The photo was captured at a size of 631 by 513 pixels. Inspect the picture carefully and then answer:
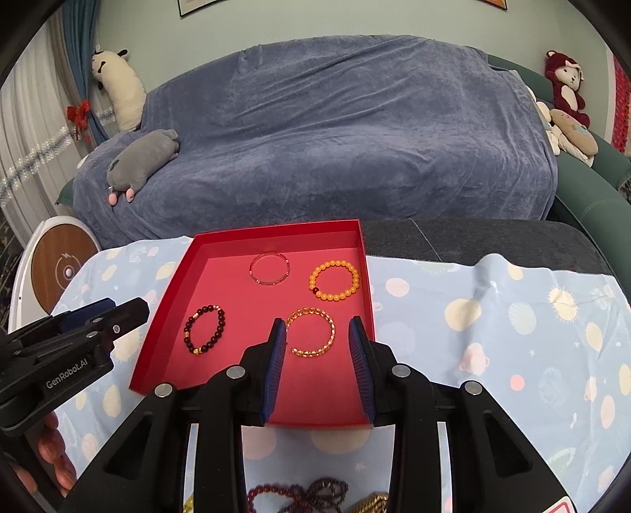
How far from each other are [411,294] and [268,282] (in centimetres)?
17.9

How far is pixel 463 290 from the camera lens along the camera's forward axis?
0.263 m

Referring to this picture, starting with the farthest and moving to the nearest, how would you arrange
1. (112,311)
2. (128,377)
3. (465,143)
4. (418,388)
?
(465,143)
(128,377)
(112,311)
(418,388)

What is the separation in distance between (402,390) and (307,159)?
0.769 metres

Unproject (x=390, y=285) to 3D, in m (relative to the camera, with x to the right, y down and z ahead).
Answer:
(0.089, 0.024, 0.288)

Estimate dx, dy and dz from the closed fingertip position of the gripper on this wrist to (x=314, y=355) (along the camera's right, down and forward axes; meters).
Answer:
(-0.003, 0.054, 0.106)

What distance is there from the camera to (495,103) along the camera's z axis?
71.6cm

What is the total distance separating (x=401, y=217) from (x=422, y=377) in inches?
31.26

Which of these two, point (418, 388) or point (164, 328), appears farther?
point (164, 328)

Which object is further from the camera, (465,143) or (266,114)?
(266,114)

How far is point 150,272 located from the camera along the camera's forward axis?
0.369 metres

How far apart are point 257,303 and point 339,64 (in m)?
1.162

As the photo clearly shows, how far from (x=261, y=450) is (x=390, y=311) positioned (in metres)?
0.199

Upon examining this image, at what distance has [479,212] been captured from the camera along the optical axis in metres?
0.742

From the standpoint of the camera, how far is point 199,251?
13.33 inches

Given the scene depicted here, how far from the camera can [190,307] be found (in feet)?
0.986

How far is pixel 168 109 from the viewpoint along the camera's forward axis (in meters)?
1.027

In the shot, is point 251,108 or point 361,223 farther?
point 251,108

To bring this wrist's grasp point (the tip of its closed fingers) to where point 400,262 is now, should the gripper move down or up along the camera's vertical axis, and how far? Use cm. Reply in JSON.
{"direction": "up", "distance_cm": 4.1}

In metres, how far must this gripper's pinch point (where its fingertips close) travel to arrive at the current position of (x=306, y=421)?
0.120

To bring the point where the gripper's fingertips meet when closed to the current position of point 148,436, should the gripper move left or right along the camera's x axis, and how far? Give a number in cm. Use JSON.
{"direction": "left", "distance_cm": 5.2}

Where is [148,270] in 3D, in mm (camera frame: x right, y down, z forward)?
(-308, 10, 373)

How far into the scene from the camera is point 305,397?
0.678ft

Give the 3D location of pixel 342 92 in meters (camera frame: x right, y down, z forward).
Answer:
(0.110, -0.758, 0.871)

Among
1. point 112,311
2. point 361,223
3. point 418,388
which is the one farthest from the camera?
point 361,223

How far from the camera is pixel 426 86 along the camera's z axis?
807mm

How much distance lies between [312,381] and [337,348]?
1.69 inches
